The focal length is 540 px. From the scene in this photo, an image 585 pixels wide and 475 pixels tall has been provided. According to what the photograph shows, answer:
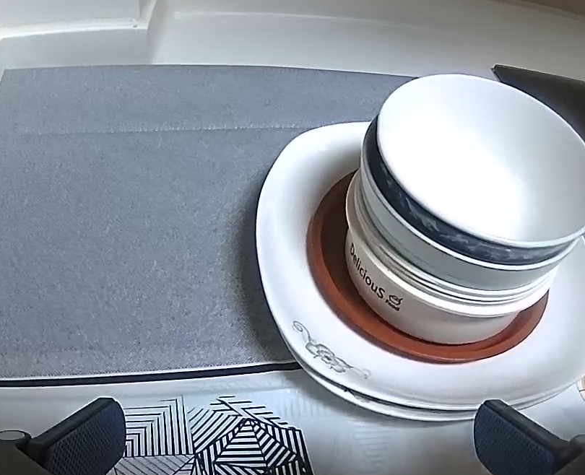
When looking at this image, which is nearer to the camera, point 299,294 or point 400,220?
point 400,220

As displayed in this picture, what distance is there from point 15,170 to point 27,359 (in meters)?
0.143

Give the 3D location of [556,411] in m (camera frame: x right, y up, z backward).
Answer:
(0.136, -0.088, -0.245)

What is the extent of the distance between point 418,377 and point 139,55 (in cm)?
33.4

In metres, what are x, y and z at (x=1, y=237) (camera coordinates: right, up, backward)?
(-0.176, 0.002, -0.292)

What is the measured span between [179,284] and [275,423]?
9.5 centimetres

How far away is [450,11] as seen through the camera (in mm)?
527

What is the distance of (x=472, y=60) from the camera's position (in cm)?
52.2

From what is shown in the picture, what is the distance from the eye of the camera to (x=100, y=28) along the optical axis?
0.387 metres

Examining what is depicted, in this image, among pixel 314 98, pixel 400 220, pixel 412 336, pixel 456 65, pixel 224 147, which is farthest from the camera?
pixel 456 65

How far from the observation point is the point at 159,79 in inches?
16.28

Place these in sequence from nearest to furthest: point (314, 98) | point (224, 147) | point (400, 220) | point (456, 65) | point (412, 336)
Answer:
1. point (400, 220)
2. point (412, 336)
3. point (224, 147)
4. point (314, 98)
5. point (456, 65)

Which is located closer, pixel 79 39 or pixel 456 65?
pixel 79 39

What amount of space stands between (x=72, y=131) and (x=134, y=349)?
0.182 m

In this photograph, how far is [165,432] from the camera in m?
0.231

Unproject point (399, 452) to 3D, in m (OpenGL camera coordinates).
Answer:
(0.049, -0.099, -0.233)

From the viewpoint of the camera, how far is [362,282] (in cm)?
25.7

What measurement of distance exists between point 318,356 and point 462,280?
2.88 inches

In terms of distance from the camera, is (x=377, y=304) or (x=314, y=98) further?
(x=314, y=98)

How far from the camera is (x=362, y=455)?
9.10 inches

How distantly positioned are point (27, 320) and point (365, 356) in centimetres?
17.7

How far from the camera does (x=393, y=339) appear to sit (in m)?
0.251

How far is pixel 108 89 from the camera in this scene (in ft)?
1.294
